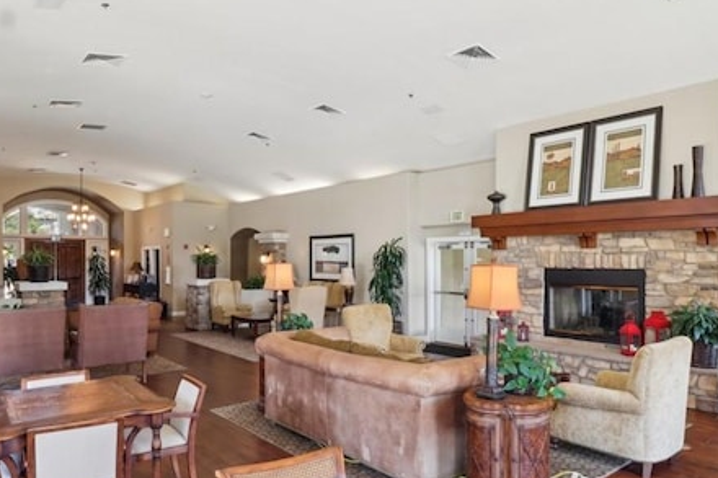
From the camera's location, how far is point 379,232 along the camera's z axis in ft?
32.8

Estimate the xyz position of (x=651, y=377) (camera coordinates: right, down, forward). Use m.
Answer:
(2.06, 0.98, 3.75)

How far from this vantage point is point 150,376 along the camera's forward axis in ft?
23.9

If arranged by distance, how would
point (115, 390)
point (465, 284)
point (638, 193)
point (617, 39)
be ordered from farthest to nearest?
point (465, 284) > point (638, 193) > point (617, 39) > point (115, 390)

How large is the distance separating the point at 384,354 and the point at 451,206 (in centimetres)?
535

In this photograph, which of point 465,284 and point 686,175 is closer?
point 686,175

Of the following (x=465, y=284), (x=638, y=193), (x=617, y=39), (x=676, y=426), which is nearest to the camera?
(x=676, y=426)

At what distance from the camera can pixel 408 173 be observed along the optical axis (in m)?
9.55

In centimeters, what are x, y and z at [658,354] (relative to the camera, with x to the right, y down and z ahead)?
(209, 82, 374)

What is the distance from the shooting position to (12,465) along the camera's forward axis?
8.56 ft

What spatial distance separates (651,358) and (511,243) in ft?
12.3

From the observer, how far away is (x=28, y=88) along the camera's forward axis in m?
6.90

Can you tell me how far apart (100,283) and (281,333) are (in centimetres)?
1359

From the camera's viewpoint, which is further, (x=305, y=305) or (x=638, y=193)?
(x=305, y=305)

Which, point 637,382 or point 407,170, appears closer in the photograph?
point 637,382

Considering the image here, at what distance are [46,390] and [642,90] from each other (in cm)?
636

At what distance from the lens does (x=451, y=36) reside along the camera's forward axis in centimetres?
534

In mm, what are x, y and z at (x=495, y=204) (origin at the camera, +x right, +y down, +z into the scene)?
(1890, -462, 7512)

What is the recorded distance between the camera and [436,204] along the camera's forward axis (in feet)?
30.6

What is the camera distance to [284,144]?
962 centimetres

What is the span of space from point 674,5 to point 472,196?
4.36m

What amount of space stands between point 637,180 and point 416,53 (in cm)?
288

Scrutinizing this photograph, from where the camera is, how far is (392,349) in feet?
21.0
